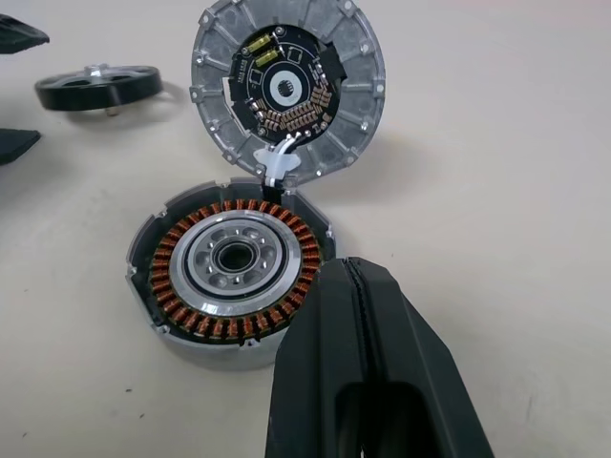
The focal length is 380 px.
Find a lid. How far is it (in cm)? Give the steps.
Pixel: (284, 69)
Edge pixels: (191, 93), (385, 93)
Size in the image = 385 − 191 = 194 px
Real size ≈ 9.3 cm
Depth = focal length × real size ÷ size in the image = 380 × 9.3 ÷ 194 = 18.2 cm
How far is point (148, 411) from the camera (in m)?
0.152
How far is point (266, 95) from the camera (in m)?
0.184
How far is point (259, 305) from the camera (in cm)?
16.0
